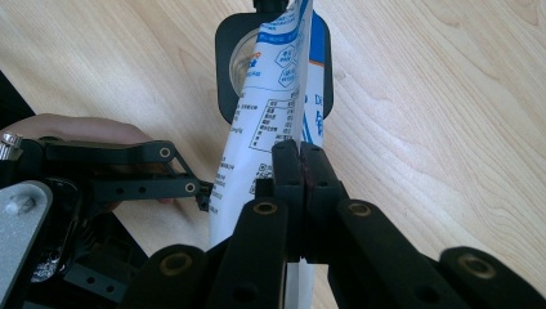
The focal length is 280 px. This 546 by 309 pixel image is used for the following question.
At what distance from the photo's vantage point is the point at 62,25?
251 millimetres

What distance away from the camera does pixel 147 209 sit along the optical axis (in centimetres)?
25.6

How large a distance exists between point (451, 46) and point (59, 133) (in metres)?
0.321

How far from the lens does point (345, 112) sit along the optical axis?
0.260m

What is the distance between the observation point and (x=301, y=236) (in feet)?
0.271

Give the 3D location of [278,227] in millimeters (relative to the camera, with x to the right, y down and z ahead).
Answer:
(2, 17, 64)

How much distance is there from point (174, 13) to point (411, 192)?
10.94 inches

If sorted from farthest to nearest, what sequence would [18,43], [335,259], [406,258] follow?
[18,43], [335,259], [406,258]

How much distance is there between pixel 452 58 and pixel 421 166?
10.7 centimetres

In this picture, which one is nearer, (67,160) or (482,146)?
(67,160)

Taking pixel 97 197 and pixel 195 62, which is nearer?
pixel 97 197

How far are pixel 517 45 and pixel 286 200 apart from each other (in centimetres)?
31.8

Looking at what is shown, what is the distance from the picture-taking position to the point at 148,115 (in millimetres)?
255

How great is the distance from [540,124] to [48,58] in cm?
46.7

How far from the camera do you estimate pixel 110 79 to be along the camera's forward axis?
253 mm

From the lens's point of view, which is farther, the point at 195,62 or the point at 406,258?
the point at 195,62

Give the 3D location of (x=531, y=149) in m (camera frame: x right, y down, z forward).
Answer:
(0.253, -0.005, 0.266)

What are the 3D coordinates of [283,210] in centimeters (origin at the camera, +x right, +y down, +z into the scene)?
(0.4, 1.4, 7.0)

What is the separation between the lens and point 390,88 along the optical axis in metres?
0.261

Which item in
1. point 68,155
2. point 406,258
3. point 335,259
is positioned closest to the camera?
point 406,258

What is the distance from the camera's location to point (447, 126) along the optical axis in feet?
0.864

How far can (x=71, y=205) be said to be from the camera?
130 mm

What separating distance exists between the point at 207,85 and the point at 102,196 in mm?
145
